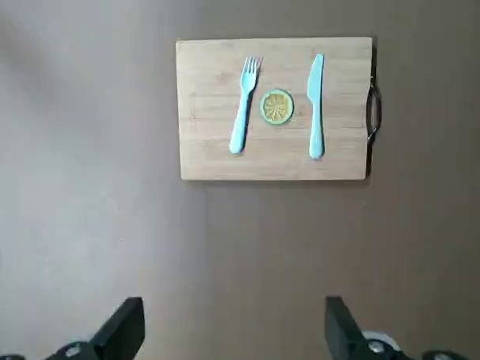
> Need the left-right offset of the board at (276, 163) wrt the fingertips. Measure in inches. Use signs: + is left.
-1.9
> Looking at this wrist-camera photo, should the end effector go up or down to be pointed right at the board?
up
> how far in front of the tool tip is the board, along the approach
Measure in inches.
15.9
